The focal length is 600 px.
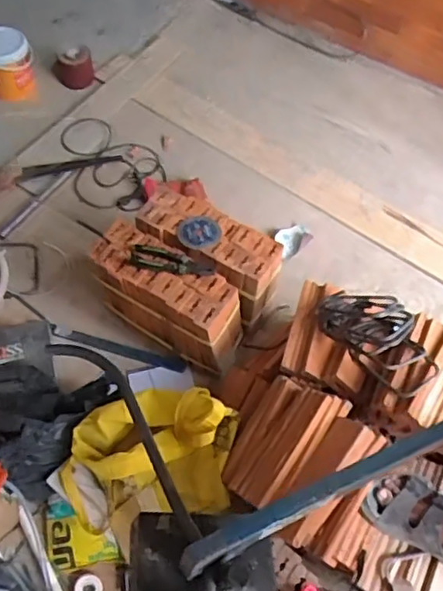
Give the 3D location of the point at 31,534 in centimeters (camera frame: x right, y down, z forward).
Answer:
(-38.2, 47.9, 120.7)

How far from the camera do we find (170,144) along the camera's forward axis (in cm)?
180.1

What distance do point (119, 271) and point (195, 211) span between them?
9.83 inches

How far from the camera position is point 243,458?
1130 mm

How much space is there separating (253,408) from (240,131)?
38.43 inches

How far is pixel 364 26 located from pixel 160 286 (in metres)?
1.21

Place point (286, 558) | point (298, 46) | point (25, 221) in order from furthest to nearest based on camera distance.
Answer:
point (298, 46) → point (25, 221) → point (286, 558)

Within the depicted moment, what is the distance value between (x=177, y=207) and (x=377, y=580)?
2.884 feet

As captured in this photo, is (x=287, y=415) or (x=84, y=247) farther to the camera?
(x=84, y=247)

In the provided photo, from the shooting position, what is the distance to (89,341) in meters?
1.43

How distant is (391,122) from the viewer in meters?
1.93

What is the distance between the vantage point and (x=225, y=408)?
1172mm

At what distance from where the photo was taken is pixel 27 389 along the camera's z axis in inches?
51.72

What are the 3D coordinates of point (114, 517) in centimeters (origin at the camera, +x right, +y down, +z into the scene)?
(-21.8, 44.9, 121.9)

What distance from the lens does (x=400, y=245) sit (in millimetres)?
1666

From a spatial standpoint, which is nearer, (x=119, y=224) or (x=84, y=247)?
(x=119, y=224)

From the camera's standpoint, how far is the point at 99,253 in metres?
1.32

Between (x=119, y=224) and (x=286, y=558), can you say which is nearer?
(x=286, y=558)

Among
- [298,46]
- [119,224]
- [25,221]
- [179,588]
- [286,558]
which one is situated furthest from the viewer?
[298,46]

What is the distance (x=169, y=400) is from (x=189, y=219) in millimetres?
431

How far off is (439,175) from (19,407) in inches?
52.78

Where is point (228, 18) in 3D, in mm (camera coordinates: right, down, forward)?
(24, -1005, 2157)

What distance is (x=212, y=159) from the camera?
1766mm
